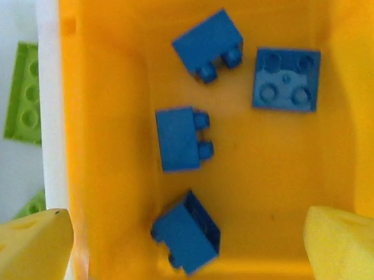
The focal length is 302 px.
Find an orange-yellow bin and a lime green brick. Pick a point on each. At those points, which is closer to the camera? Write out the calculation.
Orange-yellow bin: at (369, 79), depth ≈ 10.4 cm
Lime green brick: at (24, 90), depth ≈ 19.3 cm
Comparison: 10.4 < 19.3
Closer to the camera: orange-yellow bin
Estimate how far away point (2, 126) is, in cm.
20.6
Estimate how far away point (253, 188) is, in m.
0.171
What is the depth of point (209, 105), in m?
0.177
